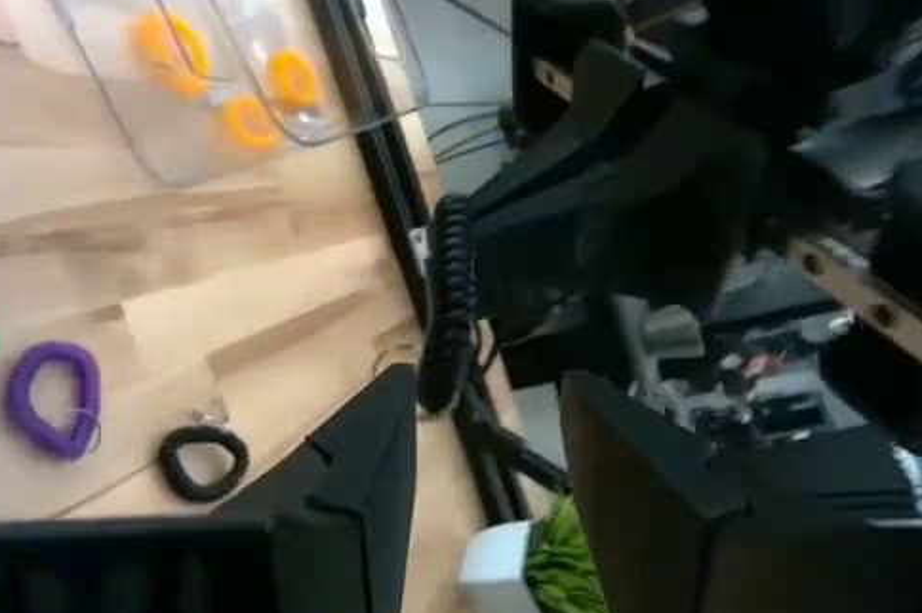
How distant is the purple spring keychain at (61, 444) from the gripper fingertips? I need it in inches. Leave out the unit.
10.0
